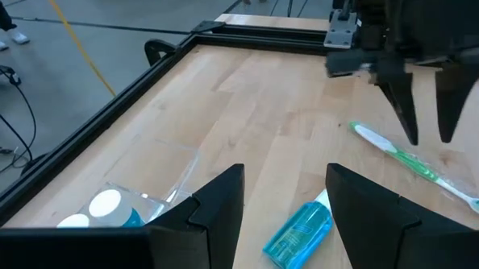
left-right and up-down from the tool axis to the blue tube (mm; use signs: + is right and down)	[26, 116]
